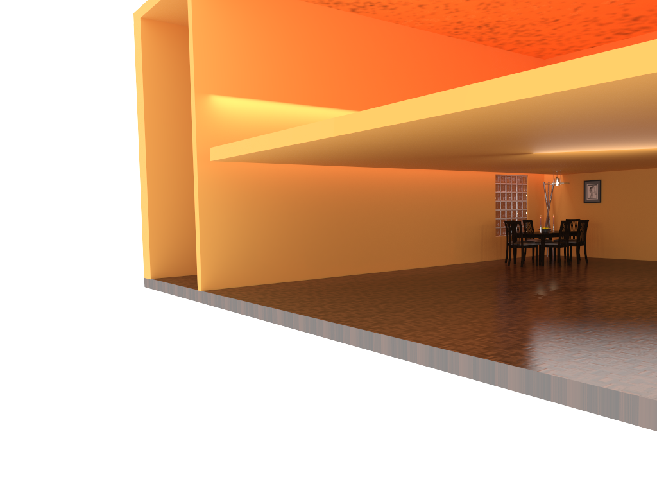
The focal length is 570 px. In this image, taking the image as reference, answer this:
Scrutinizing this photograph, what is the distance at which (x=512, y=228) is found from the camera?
398 inches

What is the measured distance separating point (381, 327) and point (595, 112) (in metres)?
2.42

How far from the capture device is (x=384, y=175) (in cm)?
961

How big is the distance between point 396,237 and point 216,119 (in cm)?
373

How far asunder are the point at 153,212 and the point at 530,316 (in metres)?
6.32

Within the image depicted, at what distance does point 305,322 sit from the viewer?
5.69m

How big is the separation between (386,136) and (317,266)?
3924 mm

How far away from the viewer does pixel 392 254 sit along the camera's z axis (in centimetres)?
977

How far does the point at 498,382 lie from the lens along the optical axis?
3.83 m

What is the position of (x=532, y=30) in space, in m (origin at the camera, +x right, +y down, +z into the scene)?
(3.65, -3.86, 10.17)

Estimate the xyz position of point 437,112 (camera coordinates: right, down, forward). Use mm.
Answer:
(796, -978, 4140)

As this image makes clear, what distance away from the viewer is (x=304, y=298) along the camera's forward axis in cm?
683

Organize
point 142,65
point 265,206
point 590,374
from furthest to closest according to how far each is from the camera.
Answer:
1. point 142,65
2. point 265,206
3. point 590,374

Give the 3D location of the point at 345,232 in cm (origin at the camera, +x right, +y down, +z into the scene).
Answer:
(27, -22, 916)

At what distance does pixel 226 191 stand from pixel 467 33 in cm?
553

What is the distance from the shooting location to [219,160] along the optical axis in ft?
23.5

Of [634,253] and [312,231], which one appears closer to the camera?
[312,231]

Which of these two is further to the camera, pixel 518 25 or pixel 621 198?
pixel 621 198

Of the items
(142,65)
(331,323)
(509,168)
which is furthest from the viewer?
(509,168)

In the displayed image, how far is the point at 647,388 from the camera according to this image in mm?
3221

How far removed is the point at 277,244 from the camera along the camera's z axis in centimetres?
840

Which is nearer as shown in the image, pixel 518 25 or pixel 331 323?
pixel 331 323

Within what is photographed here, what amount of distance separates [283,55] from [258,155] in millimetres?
2434
